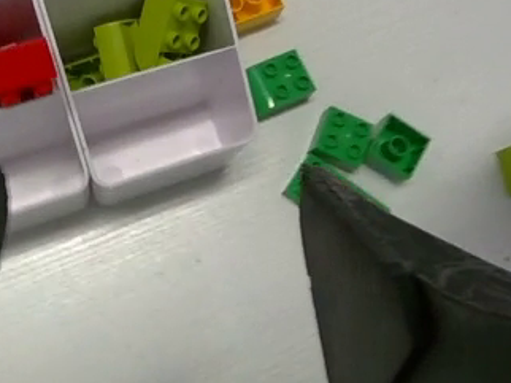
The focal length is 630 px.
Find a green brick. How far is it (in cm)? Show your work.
Pixel: (283, 86)
Opposite edges: (268, 59), (288, 107)
Span in the image = √((288 − 268)² + (107 − 59)²) = 52 px
Real span ≈ 3.4 cm
Distance from the camera = focal length × real span ÷ span in the image = 630 × 3.4 ÷ 52 = 41.2 cm
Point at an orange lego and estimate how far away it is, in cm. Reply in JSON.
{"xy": [257, 3], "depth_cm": 42.5}
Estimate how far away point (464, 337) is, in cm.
6.4
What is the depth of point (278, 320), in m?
0.38
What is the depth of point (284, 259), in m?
0.40
